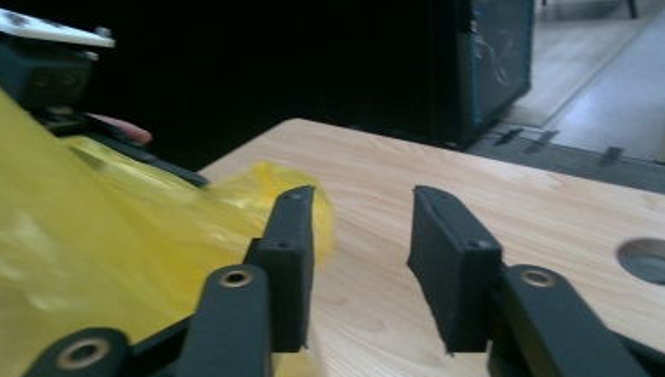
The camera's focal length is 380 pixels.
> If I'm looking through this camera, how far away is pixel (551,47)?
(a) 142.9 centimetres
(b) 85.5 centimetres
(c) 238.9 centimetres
c
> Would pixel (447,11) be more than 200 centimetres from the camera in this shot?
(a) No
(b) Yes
a
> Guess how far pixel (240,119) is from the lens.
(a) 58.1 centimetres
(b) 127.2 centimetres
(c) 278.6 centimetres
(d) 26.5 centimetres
b
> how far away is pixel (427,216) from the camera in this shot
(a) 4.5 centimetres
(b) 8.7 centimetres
b
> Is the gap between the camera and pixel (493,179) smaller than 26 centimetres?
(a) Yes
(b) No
b
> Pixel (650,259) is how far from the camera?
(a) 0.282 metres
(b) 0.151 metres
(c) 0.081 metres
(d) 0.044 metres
a
